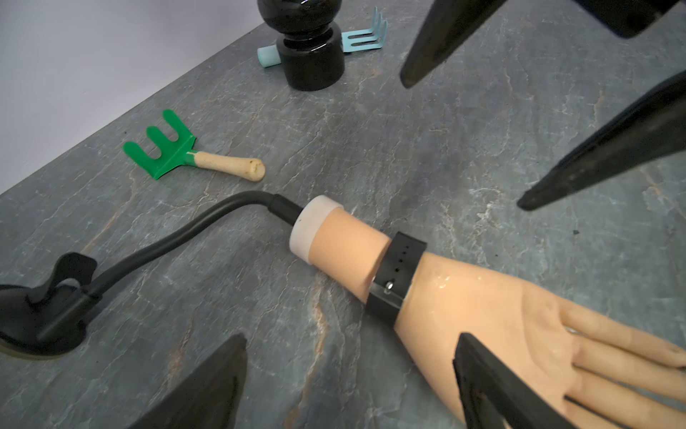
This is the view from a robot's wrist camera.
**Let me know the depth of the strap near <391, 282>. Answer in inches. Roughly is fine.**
5 in

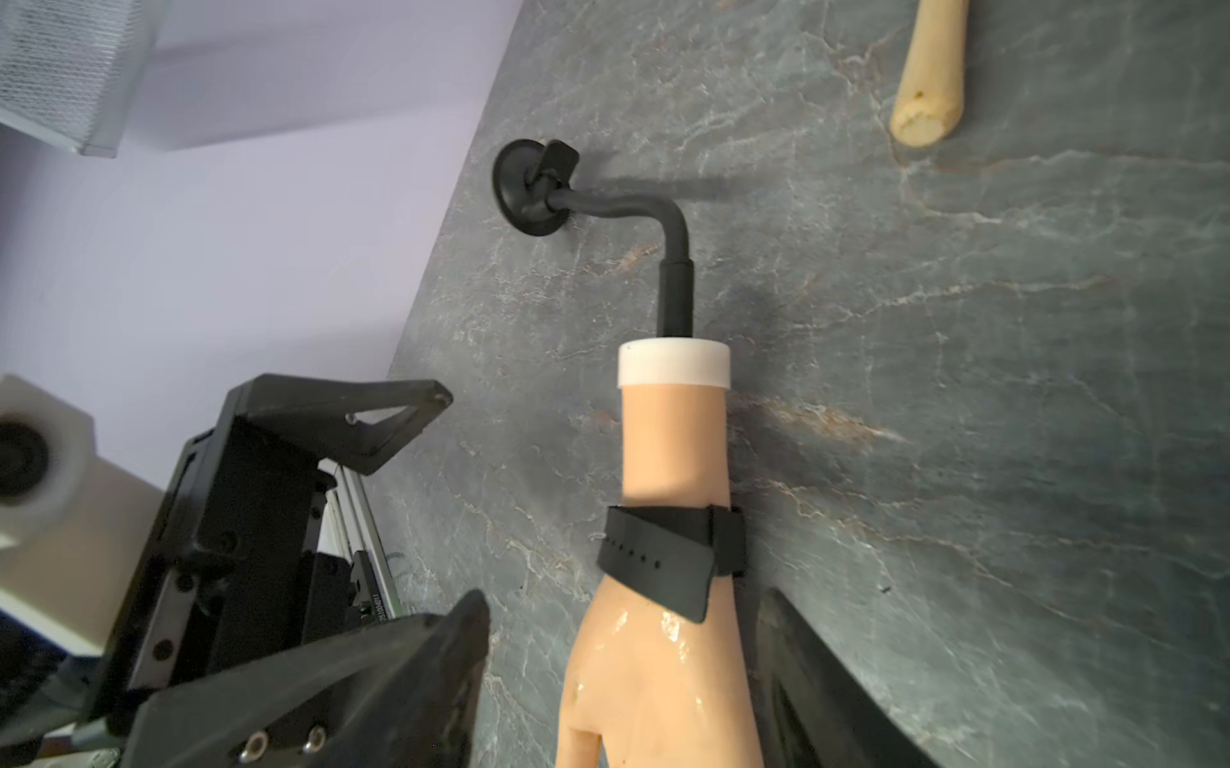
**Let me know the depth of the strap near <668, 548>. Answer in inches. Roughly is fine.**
5 in

